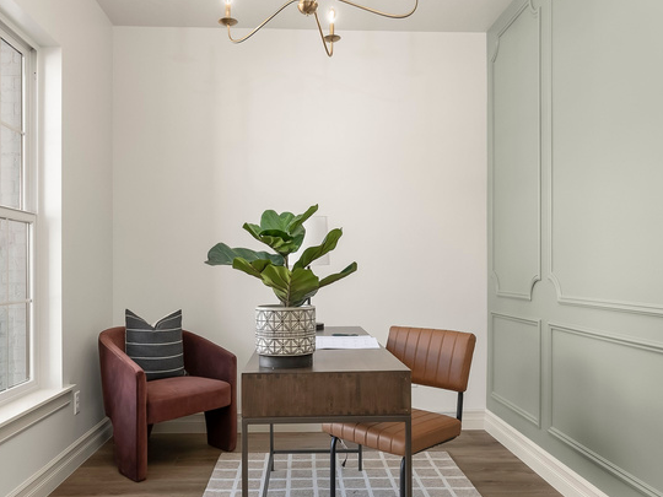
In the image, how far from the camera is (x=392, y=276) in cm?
441

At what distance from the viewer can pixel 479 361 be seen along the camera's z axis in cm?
438

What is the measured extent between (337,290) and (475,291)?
101 cm

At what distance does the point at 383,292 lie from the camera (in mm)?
4402

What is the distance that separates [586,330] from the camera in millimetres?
2887

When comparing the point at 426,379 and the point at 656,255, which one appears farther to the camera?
the point at 426,379

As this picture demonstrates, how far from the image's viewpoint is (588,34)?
9.49 ft

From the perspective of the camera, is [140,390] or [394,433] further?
[140,390]

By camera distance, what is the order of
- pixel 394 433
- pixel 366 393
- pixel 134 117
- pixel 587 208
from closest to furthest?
pixel 366 393 → pixel 394 433 → pixel 587 208 → pixel 134 117

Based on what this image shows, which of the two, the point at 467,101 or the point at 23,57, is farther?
the point at 467,101

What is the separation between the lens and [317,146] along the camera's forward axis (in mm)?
4398

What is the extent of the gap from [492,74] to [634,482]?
2887 mm

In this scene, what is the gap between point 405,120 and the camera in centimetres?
443

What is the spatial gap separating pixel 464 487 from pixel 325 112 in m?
2.65

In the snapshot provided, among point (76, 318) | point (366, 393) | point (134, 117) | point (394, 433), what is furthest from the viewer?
point (134, 117)

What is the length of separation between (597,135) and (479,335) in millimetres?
1965

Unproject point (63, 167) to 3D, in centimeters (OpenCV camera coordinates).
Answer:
(-147, -44, 336)

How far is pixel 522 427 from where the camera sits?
3690 millimetres

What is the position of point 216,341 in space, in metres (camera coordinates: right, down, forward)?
(-0.82, 0.67, 4.34)

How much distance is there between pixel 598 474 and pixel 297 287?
172cm

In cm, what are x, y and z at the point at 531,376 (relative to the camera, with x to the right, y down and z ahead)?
(116, 75, 356)

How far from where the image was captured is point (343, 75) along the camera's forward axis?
14.5 feet

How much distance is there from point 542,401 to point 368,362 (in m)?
1.76
